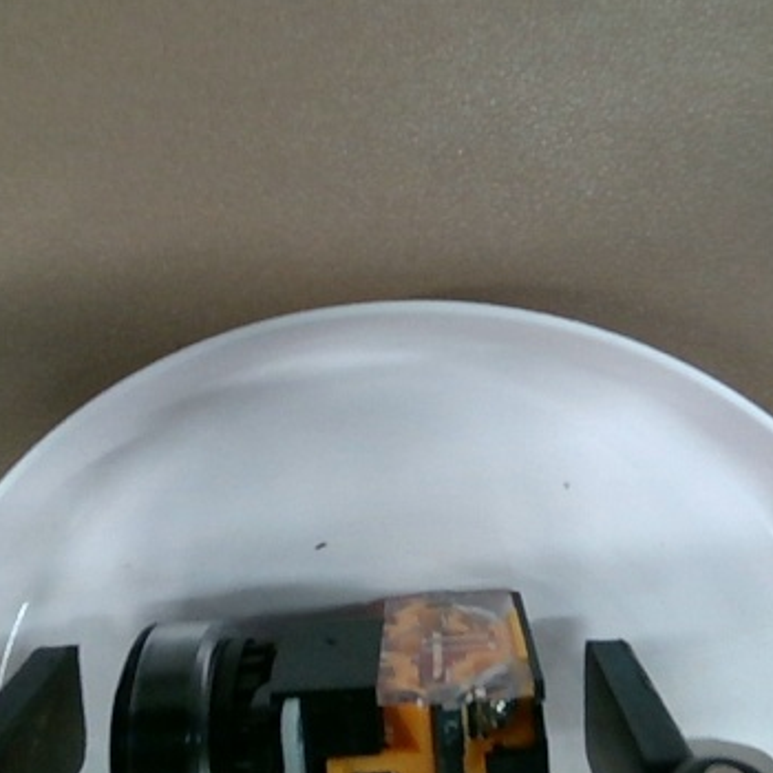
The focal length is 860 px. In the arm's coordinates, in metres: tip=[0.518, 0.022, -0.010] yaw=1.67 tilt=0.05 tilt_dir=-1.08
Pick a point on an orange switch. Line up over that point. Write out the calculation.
Orange switch: at (365, 729)
Spot straight below the gripper: (332, 659)
Error right in the picture ≈ 0.009 m
Error up in the picture ≈ 0.008 m (measured parallel to the ground, though from here the point appears below the landing spot)
Picture right, in the arm's axes = (cos(yaw), sin(yaw)) = (cos(1.67), sin(1.67)) = (-0.099, 0.995)
Picture up, in the arm's axes = (-sin(yaw), cos(yaw)) = (-0.995, -0.099)
Move = error right · picture right + error up · picture up = 0.009 · (-0.099, 0.995) + 0.008 · (-0.995, -0.099) = (-0.009, 0.008) m
Target = tip + move = (0.518, 0.022) + (-0.009, 0.008) = (0.509, 0.030) m
Length of the move = √((-0.009)² + 0.008²) = 0.012 m
Lined up before the move (within 0.02 m)? 0.012 < 0.02, so yes
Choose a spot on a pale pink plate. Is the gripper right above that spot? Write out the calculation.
Pale pink plate: at (429, 436)
Spot straight below the gripper: (332, 659)
Error right in the picture ≈ 0.019 m
Error up in the picture ≈ 0.046 m
Picture right, in the arm's axes = (cos(yaw), sin(yaw)) = (cos(1.67), sin(1.67)) = (-0.099, 0.995)
Picture up, in the arm's axes = (-sin(yaw), cos(yaw)) = (-0.995, -0.099)
Move = error right · picture right + error up · picture up = 0.019 · (-0.099, 0.995) + 0.046 · (-0.995, -0.099) = (-0.048, 0.014) m
Target = tip + move = (0.518, 0.022) + (-0.048, 0.014) = (0.470, 0.036) m
Length of the move = √((-0.048)² + 0.014²) = 0.050 m
Lined up (within 0.02 m)? 0.050 ≥ 0.02, so no
